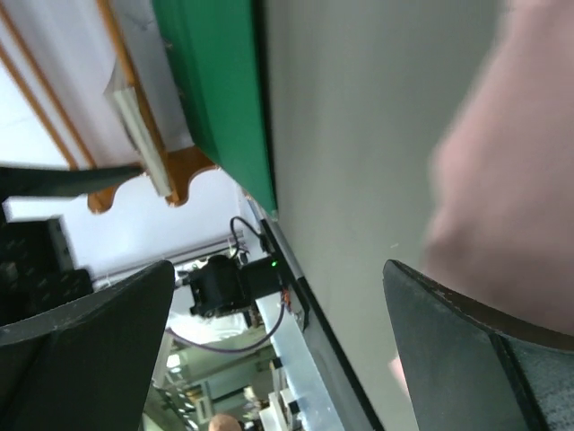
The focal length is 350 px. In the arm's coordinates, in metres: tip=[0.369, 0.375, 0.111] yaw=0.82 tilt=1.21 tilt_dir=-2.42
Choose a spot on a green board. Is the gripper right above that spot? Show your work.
Green board: at (208, 35)
Going straight down, the gripper lands at: (447, 215)
Error right in the image ≈ -0.365 m
Error up in the image ≈ -0.019 m, ignoring height (the point only appears above the landing spot because of the viewpoint)
Image right, in the arm's axes = (cos(yaw), sin(yaw)) = (cos(0.82), sin(0.82)) = (0.682, 0.731)
Image up, in the arm's axes = (-sin(yaw), cos(yaw)) = (-0.731, 0.682)
Move = error right × image right + error up × image up = -0.365 × (0.682, 0.731) + (-0.019) × (-0.731, 0.682) = (-0.235, -0.280) m
Goal = tip + move = (0.369, 0.375) + (-0.235, -0.280) = (0.134, 0.095) m
Distance to move = √((-0.235)² + (-0.280)²) = 0.366 m
Lined up (within 0.02 m)? 0.366 ≥ 0.02, so no
